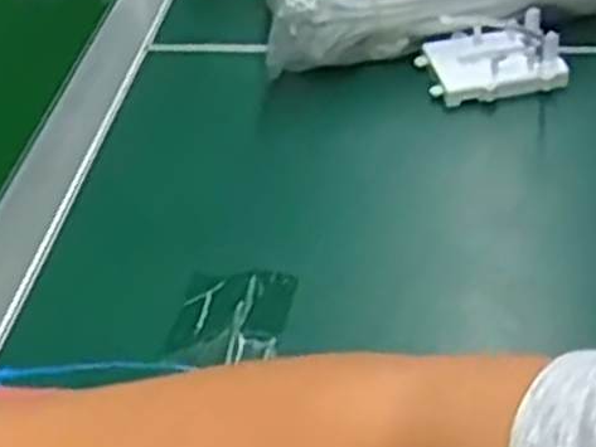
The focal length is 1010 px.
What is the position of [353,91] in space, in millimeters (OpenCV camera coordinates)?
(36, -85, 647)

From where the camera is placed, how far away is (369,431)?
0.317 meters

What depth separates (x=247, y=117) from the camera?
69.2 cm

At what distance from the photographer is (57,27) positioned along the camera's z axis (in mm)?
949

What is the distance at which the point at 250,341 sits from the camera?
48.8 cm

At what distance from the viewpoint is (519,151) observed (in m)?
0.592

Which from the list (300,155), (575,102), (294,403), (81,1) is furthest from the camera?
(81,1)

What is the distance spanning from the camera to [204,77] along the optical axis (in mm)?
694

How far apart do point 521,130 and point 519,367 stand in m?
0.302

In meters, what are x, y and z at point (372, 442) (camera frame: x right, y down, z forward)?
(0.023, 0.068, 0.317)

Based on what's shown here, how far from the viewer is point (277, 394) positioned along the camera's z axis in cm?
33.9

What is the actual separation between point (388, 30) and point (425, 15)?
26 mm

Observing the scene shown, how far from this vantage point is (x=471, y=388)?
1.051 ft

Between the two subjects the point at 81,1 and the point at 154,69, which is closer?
the point at 154,69

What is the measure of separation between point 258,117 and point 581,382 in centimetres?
42.3

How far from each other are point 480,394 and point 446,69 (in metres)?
0.353

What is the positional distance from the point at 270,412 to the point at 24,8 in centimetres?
69.3

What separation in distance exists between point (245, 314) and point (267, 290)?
17 mm

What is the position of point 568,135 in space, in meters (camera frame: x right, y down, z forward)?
(0.159, -0.052, 0.580)

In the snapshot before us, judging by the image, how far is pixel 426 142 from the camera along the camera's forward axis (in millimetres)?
629

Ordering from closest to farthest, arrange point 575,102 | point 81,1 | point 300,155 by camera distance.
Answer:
point 575,102
point 300,155
point 81,1

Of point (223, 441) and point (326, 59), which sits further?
point (326, 59)

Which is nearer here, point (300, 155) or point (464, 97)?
point (464, 97)
